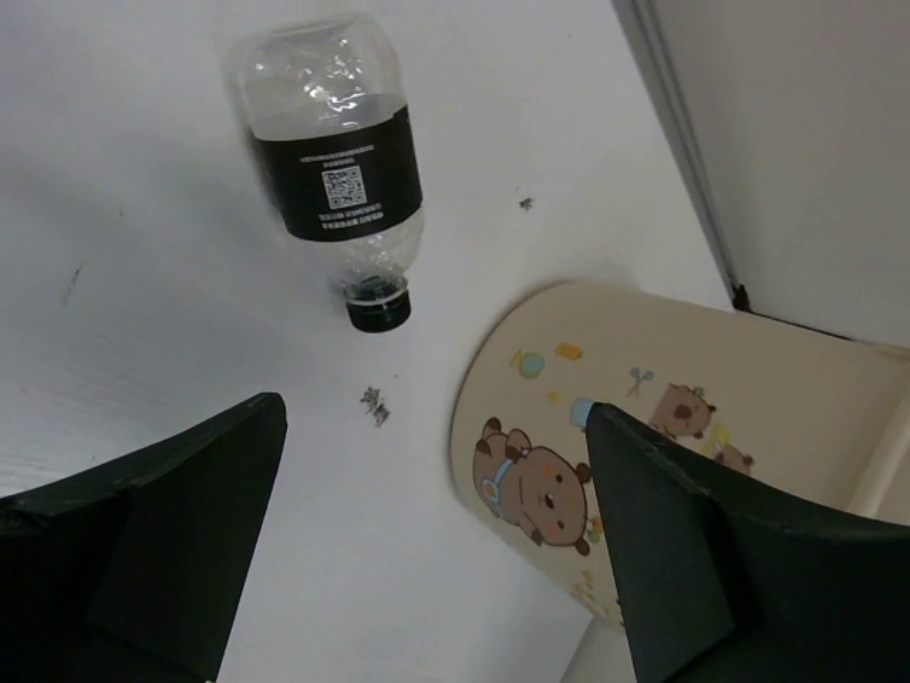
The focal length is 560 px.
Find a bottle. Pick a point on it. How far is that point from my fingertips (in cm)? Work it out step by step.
Where the fingertips would meet: pixel (432, 409), depth ~ 14.9 cm
Bottle: pixel (317, 86), depth ~ 20.4 cm
Forward = object depth - fingertip depth = 20.4 - 14.9 = 5.5 cm
Right of the fingertips ~ -4.4 cm
Down from the fingertips ~ -11.2 cm
Straight-line distance = sqrt(forward**2 + right**2 + down**2) = sqrt(5.5**2 + (-4.4)**2 + (-11.2)**2) = 13.2 cm
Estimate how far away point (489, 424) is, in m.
0.359
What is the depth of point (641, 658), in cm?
10.5
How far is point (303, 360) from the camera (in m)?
0.290
